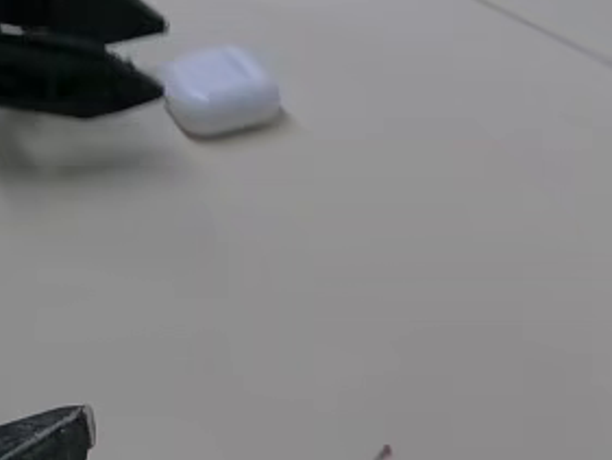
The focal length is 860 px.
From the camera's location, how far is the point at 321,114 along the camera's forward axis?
347 mm

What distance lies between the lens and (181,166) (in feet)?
1.035

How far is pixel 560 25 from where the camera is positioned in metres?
0.411

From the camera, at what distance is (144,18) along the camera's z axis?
37.3 centimetres

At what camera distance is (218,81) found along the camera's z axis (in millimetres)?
345

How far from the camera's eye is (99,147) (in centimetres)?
32.9

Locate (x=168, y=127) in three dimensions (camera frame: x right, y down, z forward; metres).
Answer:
(-0.054, -0.039, 0.342)

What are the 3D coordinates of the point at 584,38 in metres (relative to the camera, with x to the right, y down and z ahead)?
(0.127, -0.086, 0.398)

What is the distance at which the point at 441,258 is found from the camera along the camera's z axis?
0.261m

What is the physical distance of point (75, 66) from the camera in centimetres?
31.4

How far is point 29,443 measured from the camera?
8.2 centimetres
